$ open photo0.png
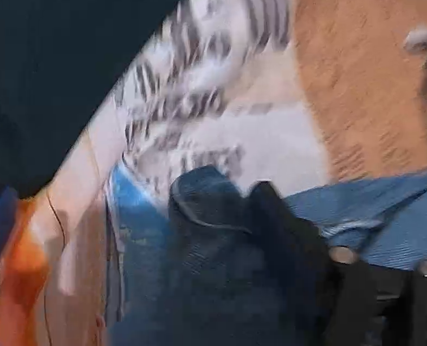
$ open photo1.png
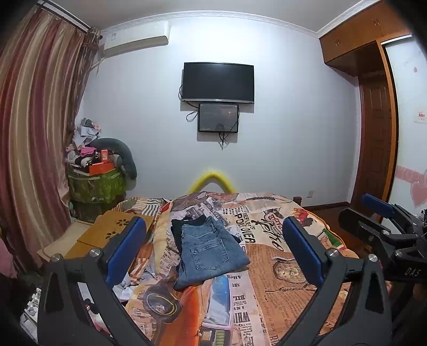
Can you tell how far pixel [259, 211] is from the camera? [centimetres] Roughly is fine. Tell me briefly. Its depth is about 86 centimetres.
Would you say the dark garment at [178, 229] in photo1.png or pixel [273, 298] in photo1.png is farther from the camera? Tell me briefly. That's the dark garment at [178, 229] in photo1.png.
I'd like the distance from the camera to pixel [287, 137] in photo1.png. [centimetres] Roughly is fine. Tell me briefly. 168 centimetres or so.
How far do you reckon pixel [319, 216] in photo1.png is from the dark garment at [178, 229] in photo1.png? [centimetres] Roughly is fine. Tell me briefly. I get 187 centimetres.
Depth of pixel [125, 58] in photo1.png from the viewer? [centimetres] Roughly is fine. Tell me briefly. Estimated at 137 centimetres.
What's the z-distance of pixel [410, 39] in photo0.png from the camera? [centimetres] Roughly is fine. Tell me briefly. 20 centimetres.
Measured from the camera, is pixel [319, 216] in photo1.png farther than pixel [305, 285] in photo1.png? Yes
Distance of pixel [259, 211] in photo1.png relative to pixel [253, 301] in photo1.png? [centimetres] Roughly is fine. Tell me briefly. Close to 61 centimetres.
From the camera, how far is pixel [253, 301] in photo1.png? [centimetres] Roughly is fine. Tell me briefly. Pixel [253, 301] in photo1.png sits about 28 centimetres away.
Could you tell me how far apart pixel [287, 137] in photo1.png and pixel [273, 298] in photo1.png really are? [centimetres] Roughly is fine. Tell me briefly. Around 169 centimetres, point to point.
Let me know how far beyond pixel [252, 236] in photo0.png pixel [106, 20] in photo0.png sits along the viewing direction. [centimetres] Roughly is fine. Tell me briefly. About 7 centimetres.
